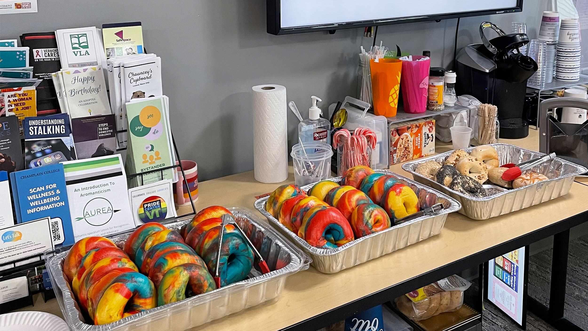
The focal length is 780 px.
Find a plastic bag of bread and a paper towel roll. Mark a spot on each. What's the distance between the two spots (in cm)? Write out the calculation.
Plastic bag of bread: at (433, 298), depth ≈ 250.8 cm
Paper towel roll: at (270, 133), depth ≈ 228.2 cm
Gap across the image ≈ 73.3 cm
Depth gap = 250.8 - 228.2 = 22.6 cm
Distance = √(gap across the image² + depth gap²) = √(73.3² + 22.6²) = 76.7 cm
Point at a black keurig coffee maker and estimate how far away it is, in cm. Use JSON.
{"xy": [498, 77], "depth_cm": 263.5}
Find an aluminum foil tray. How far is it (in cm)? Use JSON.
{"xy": [376, 238], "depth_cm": 186.5}
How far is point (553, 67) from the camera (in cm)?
282.4
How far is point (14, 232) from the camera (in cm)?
180.0
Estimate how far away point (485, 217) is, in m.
2.06
